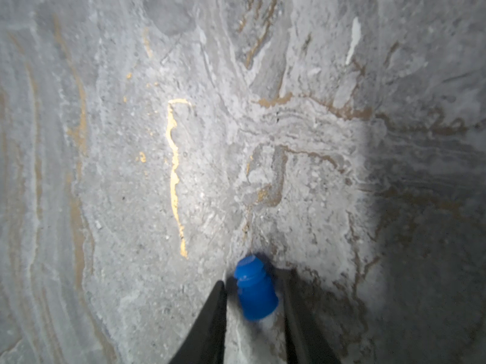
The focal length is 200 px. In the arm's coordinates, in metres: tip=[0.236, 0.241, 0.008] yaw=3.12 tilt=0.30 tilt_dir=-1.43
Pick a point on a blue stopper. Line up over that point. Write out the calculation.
Blue stopper: at (259, 300)
Going straight down, the gripper lands at: (258, 294)
Gap right in the image: about 0.001 m
Gap up in the image: about 0.005 m (as if seen from straight overhead; perspective puts the point's pixel below the landing spot)
Image right, in the arm's axes = (cos(yaw), sin(yaw)) = (cos(3.12), sin(3.12)) = (-1.000, 0.022)
Image up, in the arm's axes = (-sin(yaw), cos(yaw)) = (-0.022, -1.000)
Move = gap right * image right + gap up * image up = 0.001 * (-1.000, 0.022) + 0.005 * (-0.022, -1.000) = (-0.001, -0.005) m
New position = tip + move = (0.236, 0.241) + (-0.001, -0.005) = (0.235, 0.236) m
Length of the move = sqrt((-0.001)^2 + (-0.005)^2) = 0.005 m
Already lined up (within 0.02 m)? 0.005 < 0.02, so yes
